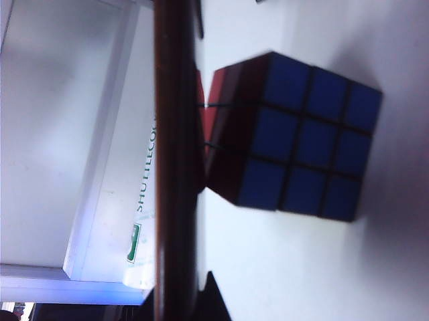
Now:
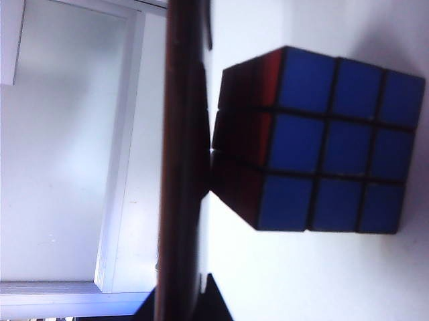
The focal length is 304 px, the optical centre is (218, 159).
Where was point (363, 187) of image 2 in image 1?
[326, 178]
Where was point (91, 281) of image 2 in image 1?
[60, 267]
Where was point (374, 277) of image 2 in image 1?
[330, 258]
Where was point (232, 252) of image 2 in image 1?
[207, 241]
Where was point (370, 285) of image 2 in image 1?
[326, 265]
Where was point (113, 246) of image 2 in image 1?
[86, 234]
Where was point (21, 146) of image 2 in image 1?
[0, 126]
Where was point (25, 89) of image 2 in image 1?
[9, 68]
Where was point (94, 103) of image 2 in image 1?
[79, 90]
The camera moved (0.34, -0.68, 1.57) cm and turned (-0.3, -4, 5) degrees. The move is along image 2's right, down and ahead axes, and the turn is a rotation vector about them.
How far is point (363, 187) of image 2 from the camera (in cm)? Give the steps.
Match in image 1: (326, 178)
Lens distortion: small
Corrected for the turn = (326, 178) rotated by (0.3, 4, -5) degrees = (352, 166)
Parallax in y = 166 - 187 = -21 px
Pixels from centre = 166 - 159 = 7 px
Depth = (focal length * move down - pixels from centre * move ahead) / parallax = (304 * (-0.68) - 7 * 1.57) / (-21) = (-206.72 - 10.99) / (-21) = -217.71 / (-21) = 10.4 cm
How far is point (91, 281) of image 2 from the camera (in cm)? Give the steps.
Match in image 1: (60, 267)
Lens distortion: small
Corrected for the turn = (60, 267) rotated by (0.3, 4, -5) degrees = (96, 274)
Parallax in y = 274 - 281 = -7 px, too small to triangulate
Estimated depth ≈ 59.8 cm
